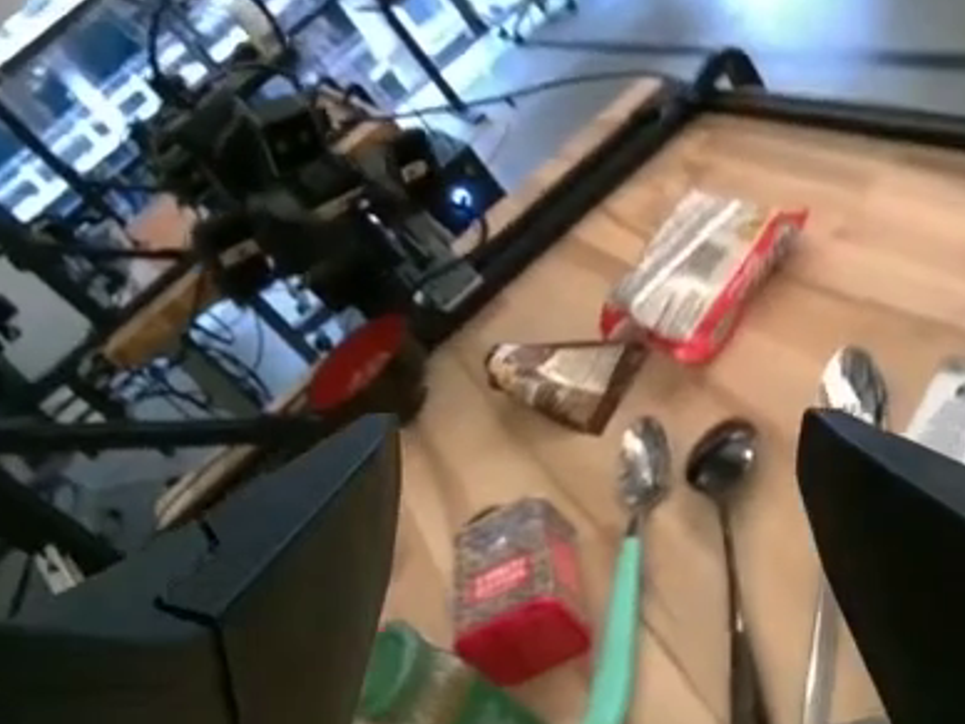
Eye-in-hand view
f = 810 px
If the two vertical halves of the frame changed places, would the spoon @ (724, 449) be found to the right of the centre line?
no
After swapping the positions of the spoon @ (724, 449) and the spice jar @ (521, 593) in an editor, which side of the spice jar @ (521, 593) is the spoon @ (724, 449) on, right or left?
left
